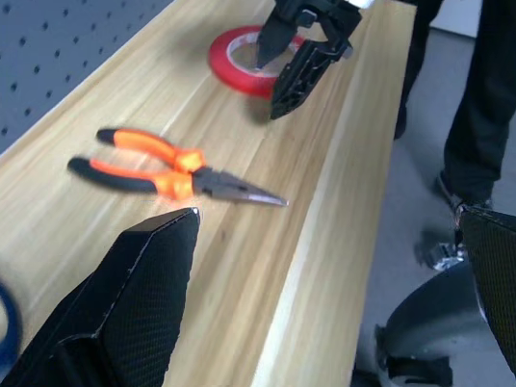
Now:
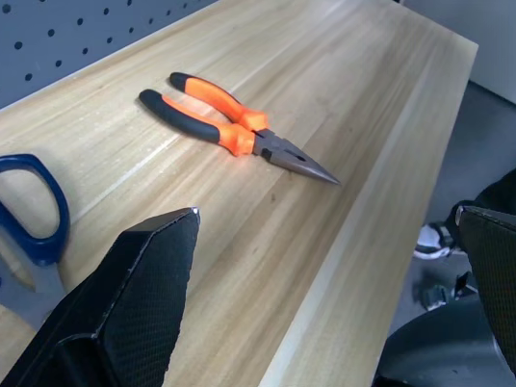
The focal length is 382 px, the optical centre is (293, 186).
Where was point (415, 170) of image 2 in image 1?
[364, 165]
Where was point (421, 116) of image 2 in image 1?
[363, 104]
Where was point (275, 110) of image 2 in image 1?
[212, 139]
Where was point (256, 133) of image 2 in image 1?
[193, 174]
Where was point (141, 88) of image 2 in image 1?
[68, 156]
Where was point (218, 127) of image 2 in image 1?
[152, 180]
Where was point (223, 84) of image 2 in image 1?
[154, 127]
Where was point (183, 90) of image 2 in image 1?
[113, 144]
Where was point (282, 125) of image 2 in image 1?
[221, 154]
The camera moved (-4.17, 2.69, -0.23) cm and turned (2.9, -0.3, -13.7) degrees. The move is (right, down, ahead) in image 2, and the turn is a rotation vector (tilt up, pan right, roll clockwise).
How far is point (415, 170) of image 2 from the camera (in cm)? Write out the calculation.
In image 1: (364, 165)
Lens distortion: small
With the camera's turn undone = (364, 165) rotated by (-2.9, 0.3, 13.7) degrees = (367, 202)
Parallax in x = 367 − 415 = -48 px
Pixels from centre = 367 − 293 = 74 px
Depth = (focal length × move right − pixels from centre × move ahead) / parallax = (382 × (-4.17) − 74 × (-0.23)) / (-48) = (-1592.94 − (-17.02)) / (-48) = -1575.92 / (-48) = 32.8 cm
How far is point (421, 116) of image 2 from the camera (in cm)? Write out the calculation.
In image 1: (363, 104)
Lens distortion: small
With the camera's turn undone = (363, 104) rotated by (-2.9, 0.3, 13.7) degrees = (379, 143)
Parallax in x = 379 − 421 = -42 px
Pixels from centre = 379 − 293 = 86 px
Depth = (focal length × move right − pixels from centre × move ahead) / parallax = (382 × (-4.17) − 86 × (-0.23)) / (-42) = (-1592.94 − (-19.78)) / (-42) = -1573.16 / (-42) = 37.5 cm
